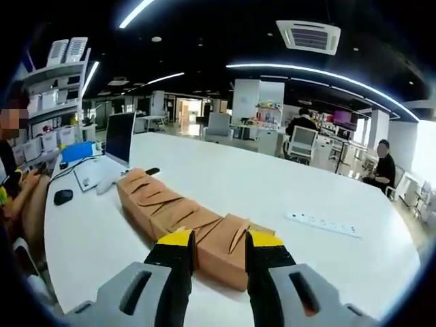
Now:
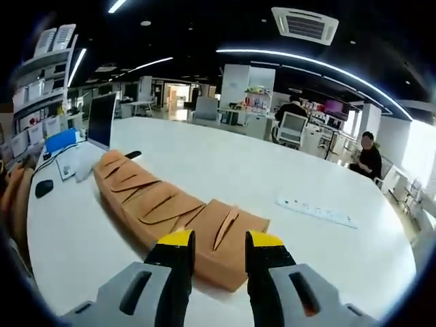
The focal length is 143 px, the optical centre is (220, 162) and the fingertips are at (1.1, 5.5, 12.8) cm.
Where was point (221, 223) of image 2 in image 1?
[235, 232]
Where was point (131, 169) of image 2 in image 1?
[156, 186]
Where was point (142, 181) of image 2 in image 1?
[167, 197]
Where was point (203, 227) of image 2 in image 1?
[220, 236]
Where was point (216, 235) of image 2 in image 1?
[232, 241]
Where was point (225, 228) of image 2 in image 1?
[239, 236]
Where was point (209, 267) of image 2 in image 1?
[224, 267]
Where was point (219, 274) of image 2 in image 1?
[231, 273]
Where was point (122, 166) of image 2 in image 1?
[147, 183]
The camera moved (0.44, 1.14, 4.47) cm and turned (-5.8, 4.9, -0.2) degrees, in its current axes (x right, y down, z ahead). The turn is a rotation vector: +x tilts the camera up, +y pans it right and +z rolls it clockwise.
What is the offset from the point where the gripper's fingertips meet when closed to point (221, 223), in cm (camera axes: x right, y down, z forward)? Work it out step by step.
In image 1: (235, 232)
Lens distortion: small
Corrected for the turn = (235, 232) rotated by (5.8, -4.9, 0.2) degrees = (222, 215)
Parallax in y = 215 - 223 = -8 px, too small to triangulate
Depth ≈ 17.2 cm
Right of the camera ≈ 0.0 cm
Down from the camera ≈ 7.8 cm
Offset = (right, down, depth) - fingertips = (0.0, 7.8, 17.2) - (1.1, 5.5, 12.8) = (-1.1, 2.3, 4.4) cm
Would closing now pinch that exact spot? no
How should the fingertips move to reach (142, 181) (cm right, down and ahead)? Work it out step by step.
In image 1: (167, 197)
Lens distortion: too large to triangulate
Depth ≈ 22.6 cm
Right of the camera ≈ -13.9 cm
Down from the camera ≈ 3.3 cm
Offset = (right, down, depth) - fingertips = (-13.9, 3.3, 22.6) - (1.1, 5.5, 12.8) = (-15.0, -2.2, 9.8) cm
Would closing now pinch that exact spot? no
